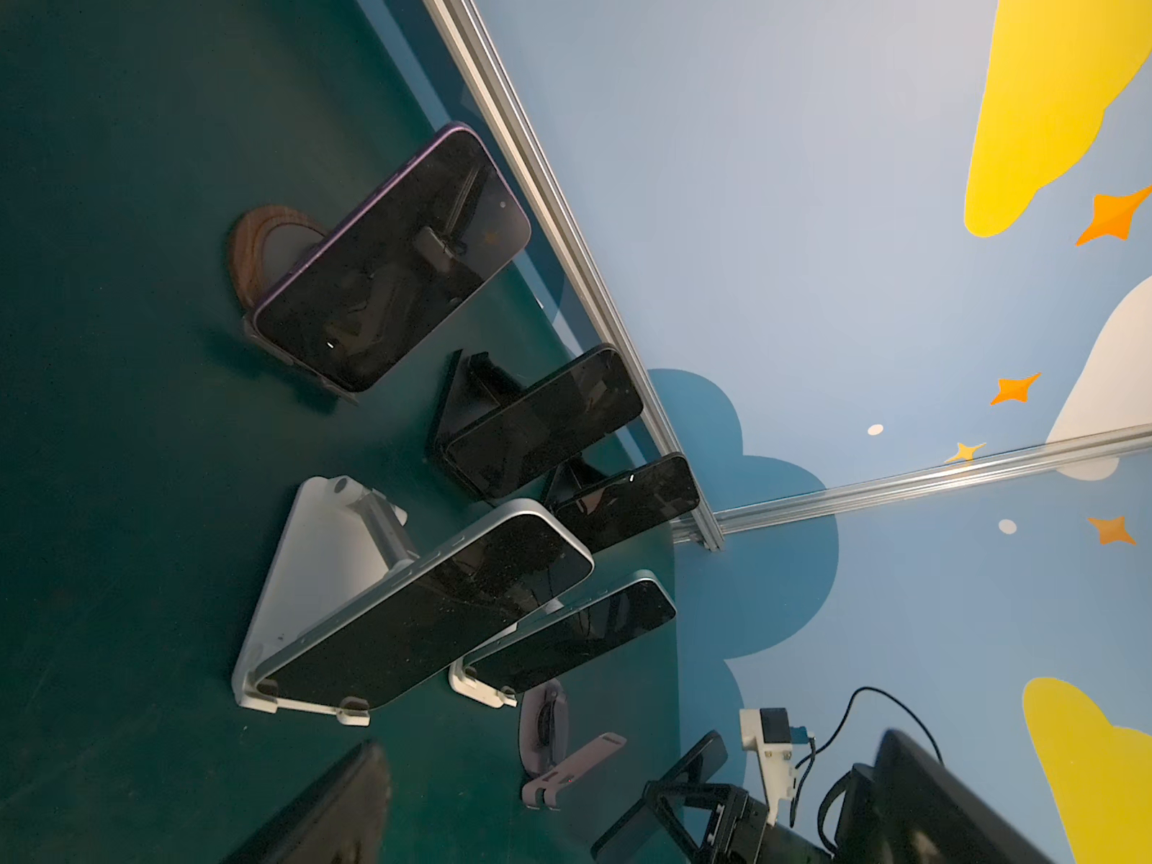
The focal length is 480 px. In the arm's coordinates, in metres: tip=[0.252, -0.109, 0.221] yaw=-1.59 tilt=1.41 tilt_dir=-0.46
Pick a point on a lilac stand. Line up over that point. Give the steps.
Lilac stand: at (549, 739)
Where the gripper would land: (41, 778)
Gap right in the picture ≈ 0.313 m
Gap up in the picture ≈ 0.052 m
Picture right, in the arm's axes = (cos(yaw), sin(yaw)) = (cos(-1.59), sin(-1.59)) = (-0.019, -1.000)
Picture up, in the arm's axes = (-sin(yaw), cos(yaw)) = (1.000, -0.019)
Move = gap right × picture right + gap up × picture up = 0.313 × (-0.019, -1.000) + 0.052 × (1.000, -0.019) = (0.046, -0.314) m
New position = tip + move = (0.252, -0.109) + (0.046, -0.314) = (0.298, -0.423) m
Length of the move = √(0.046² + (-0.314)²) = 0.317 m
Lined up before the move (within 0.02 m)? 0.317 ≥ 0.02, so no
